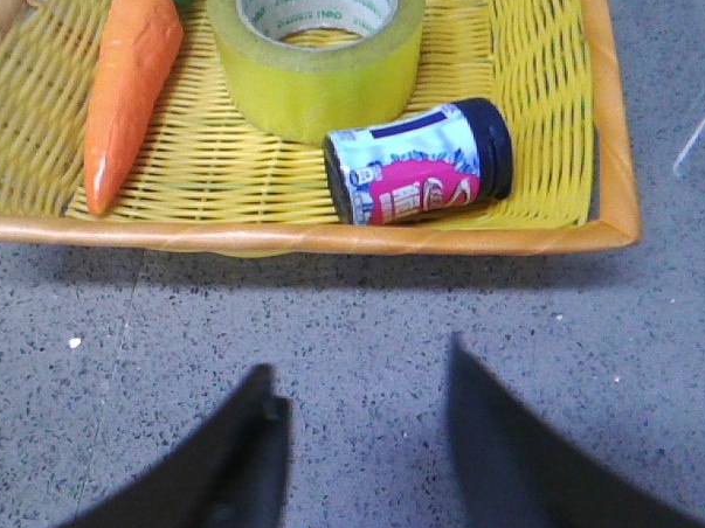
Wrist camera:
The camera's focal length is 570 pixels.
[INFO] the orange toy carrot @ [129, 90] camera distance: 29 centimetres
[INFO] the yellow basket @ [608, 153] vs the counter @ [357, 317] nearer: the yellow basket
[INFO] range to the tape @ [317, 54]: 27 centimetres
[INFO] depth to the small canister @ [416, 162]: 25 centimetres
[INFO] measured depth of the point at [269, 310]: 27 centimetres
